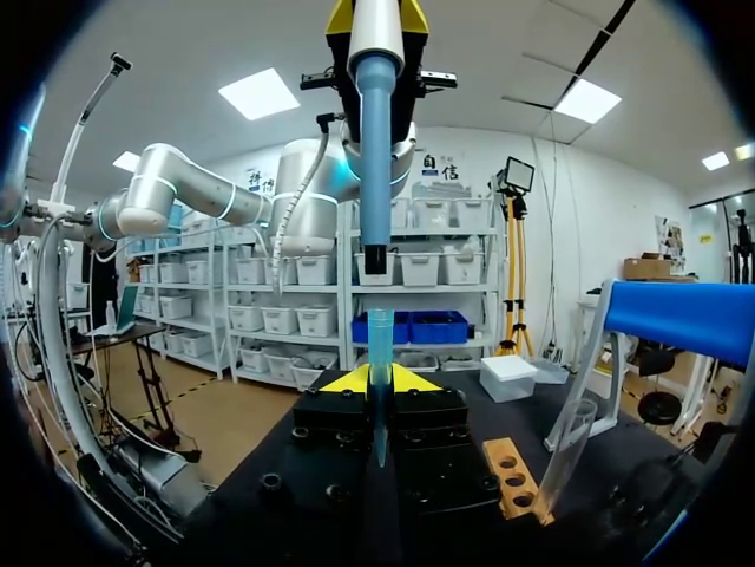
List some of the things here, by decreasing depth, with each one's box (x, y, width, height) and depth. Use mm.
1. white storage bin: [159, 296, 33, 23], 2185 mm
2. blue storage bin: [352, 312, 57, 33], 2185 mm
3. white storage bin: [182, 333, 30, 25], 2143 mm
4. white plastic box: [159, 262, 29, 22], 2097 mm
5. white storage bin: [239, 348, 30, 25], 1999 mm
6. white storage bin: [235, 258, 30, 27], 1993 mm
7. white storage bin: [264, 258, 33, 27], 1966 mm
8. white storage bin: [229, 306, 35, 25], 1942 mm
9. white storage bin: [261, 307, 36, 27], 1931 mm
10. white storage bin: [296, 255, 39, 31], 1914 mm
11. white storage bin: [295, 305, 42, 32], 1903 mm
12. white storage bin: [291, 351, 48, 40], 1860 mm
13. white storage bin: [414, 198, 38, 31], 1805 mm
14. white storage bin: [355, 253, 41, 33], 1790 mm
15. white storage bin: [454, 198, 38, 31], 1751 mm
16. white storage bin: [399, 253, 41, 34], 1708 mm
17. white storage bin: [440, 252, 42, 33], 1697 mm
18. blue storage bin: [409, 311, 59, 33], 1694 mm
19. white storage bin: [480, 356, 57, 47], 444 mm

